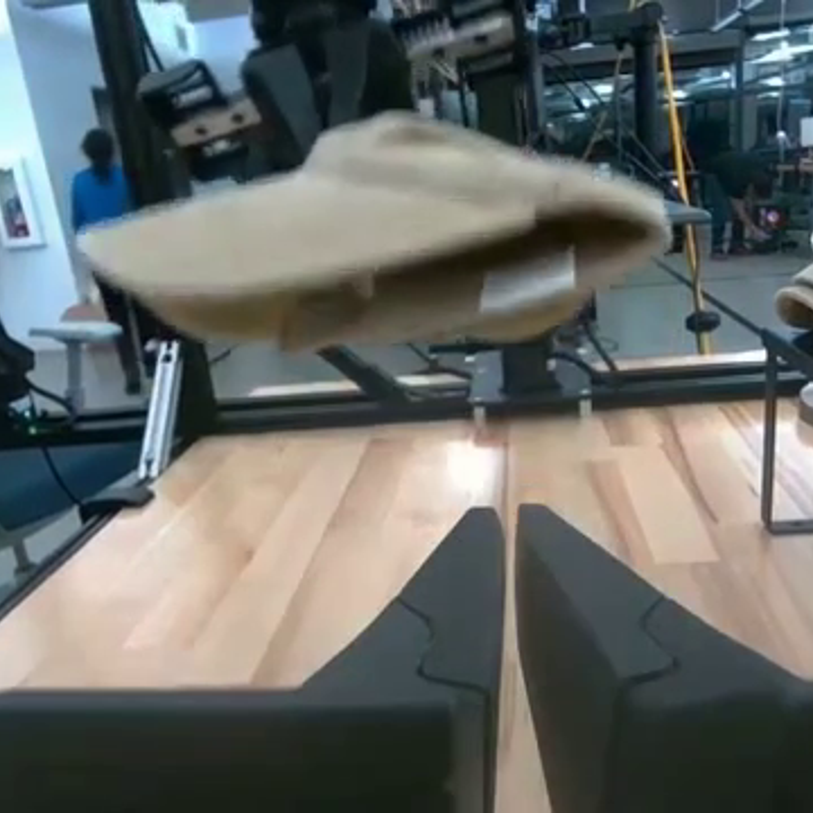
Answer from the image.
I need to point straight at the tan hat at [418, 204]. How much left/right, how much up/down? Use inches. 0.7 in to the left, then 1.5 in up
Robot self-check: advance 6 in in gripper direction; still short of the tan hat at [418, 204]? No
